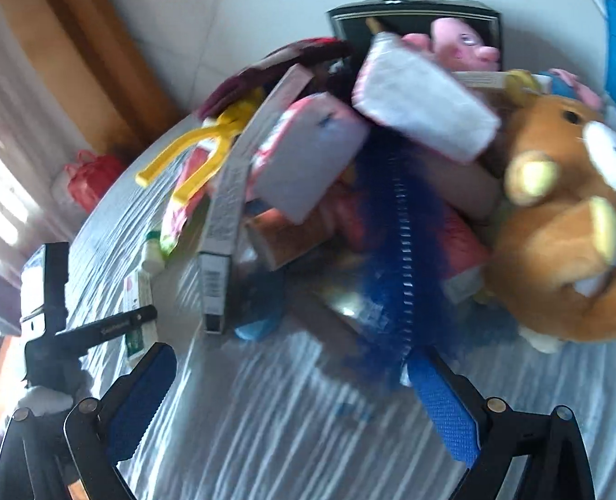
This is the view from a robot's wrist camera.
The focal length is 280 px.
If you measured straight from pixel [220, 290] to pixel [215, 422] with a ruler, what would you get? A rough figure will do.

about 123 mm

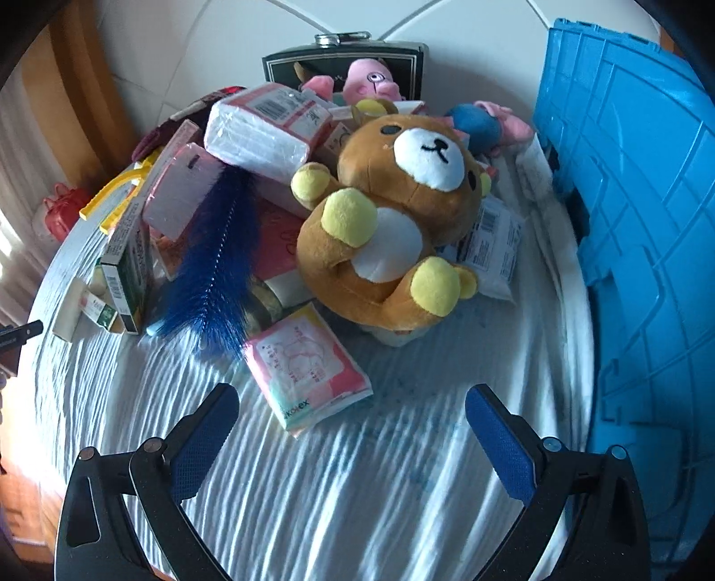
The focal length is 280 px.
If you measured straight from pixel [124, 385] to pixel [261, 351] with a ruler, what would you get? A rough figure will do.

about 235 mm

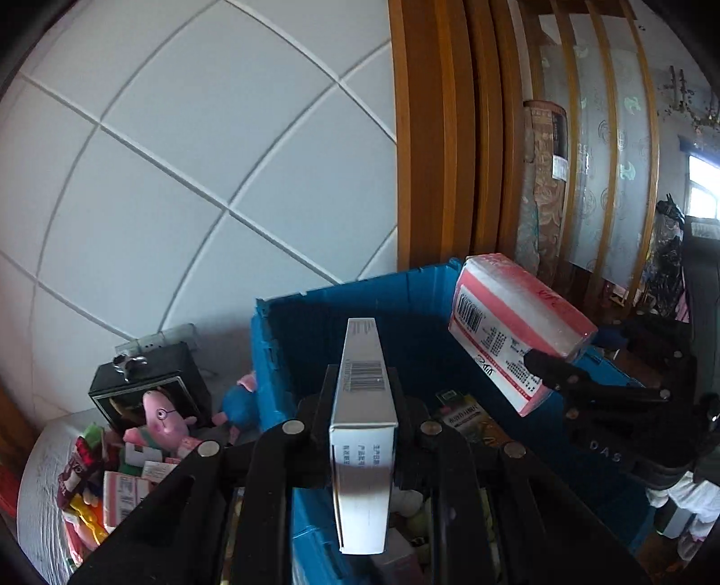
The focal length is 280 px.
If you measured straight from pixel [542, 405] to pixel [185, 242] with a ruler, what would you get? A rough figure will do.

about 768 mm

